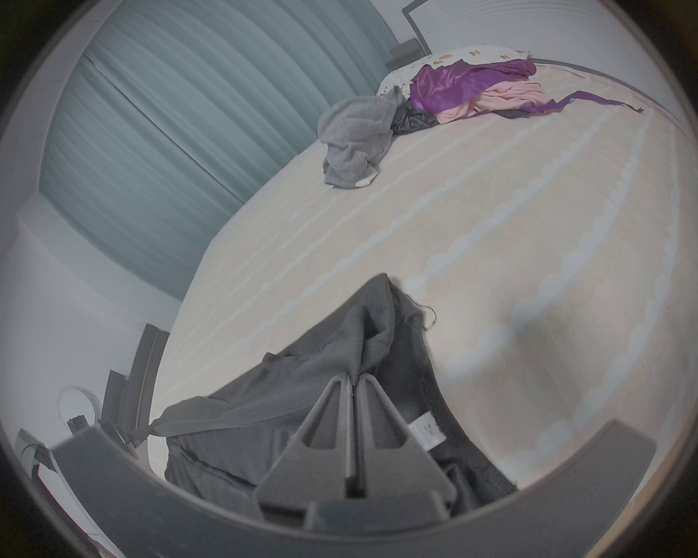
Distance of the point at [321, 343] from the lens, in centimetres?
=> 16.8 centimetres.
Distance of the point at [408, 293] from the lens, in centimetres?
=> 15.5 centimetres.
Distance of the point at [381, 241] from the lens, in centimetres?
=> 20.5 centimetres.
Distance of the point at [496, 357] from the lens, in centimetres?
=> 9.6 centimetres.
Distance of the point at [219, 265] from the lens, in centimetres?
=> 61.2 centimetres.
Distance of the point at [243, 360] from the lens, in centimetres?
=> 23.6 centimetres.
